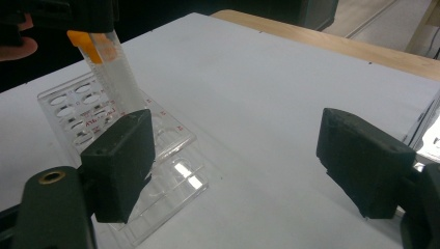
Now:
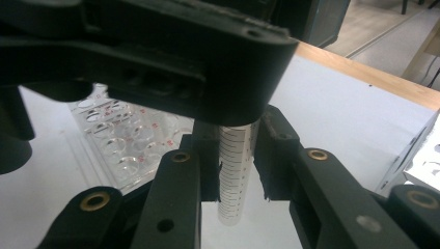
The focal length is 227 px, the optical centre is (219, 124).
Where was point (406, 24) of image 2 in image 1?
out of view
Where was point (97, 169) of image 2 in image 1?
hidden
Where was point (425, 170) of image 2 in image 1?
[438, 148]
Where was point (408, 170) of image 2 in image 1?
[418, 150]
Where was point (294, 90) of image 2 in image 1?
[289, 76]
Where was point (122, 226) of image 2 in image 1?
out of view
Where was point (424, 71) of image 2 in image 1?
[428, 44]
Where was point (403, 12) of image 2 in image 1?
out of view
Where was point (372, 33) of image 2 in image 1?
[369, 11]
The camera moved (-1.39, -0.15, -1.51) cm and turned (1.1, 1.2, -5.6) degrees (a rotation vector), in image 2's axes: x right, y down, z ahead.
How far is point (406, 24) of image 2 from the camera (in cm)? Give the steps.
Same point in image 1: out of view, so can't triangulate
Estimated depth ≈ 237.2 cm
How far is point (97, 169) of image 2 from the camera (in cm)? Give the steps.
Same point in image 1: hidden, so can't triangulate
Estimated depth ≈ 24.0 cm
